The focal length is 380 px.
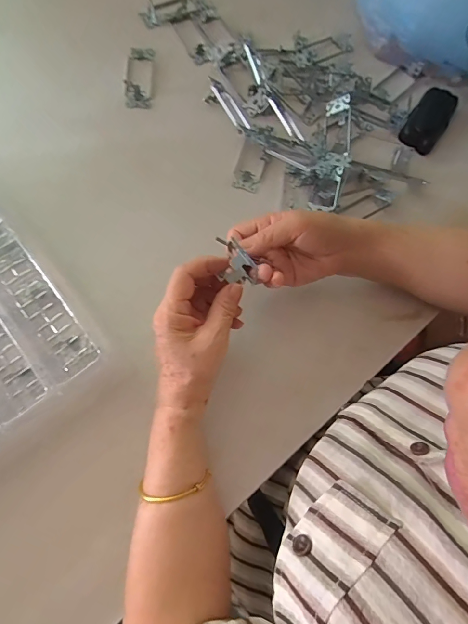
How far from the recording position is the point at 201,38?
557 mm

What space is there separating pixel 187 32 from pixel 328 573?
0.68 m

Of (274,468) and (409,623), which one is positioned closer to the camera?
(409,623)

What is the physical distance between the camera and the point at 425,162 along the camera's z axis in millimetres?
516

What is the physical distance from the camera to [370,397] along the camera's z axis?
333 millimetres

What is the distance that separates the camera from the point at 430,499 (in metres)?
0.23

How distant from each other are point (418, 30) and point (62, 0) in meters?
0.55

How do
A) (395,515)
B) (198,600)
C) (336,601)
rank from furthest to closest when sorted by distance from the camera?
(198,600)
(395,515)
(336,601)

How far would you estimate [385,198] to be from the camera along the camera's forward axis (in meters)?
0.48

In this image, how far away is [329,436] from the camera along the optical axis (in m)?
0.32

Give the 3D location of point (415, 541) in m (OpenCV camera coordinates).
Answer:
(0.104, 0.132, 0.216)

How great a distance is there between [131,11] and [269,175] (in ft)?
1.18

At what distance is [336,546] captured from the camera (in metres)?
0.23

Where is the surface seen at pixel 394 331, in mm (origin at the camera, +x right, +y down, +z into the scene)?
(194, 23, 456)

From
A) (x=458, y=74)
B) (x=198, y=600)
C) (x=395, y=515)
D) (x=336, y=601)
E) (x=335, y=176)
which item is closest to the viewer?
(x=336, y=601)

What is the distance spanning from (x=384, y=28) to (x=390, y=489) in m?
0.63

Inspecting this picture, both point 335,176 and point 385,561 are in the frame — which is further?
point 335,176

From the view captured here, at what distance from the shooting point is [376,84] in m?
0.56

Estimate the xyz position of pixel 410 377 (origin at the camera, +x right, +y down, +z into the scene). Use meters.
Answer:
(0.155, 0.057, 0.329)

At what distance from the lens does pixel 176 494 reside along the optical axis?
32.7 cm

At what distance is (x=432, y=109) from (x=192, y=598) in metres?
0.65

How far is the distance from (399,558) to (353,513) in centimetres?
3.8

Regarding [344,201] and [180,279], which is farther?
[344,201]
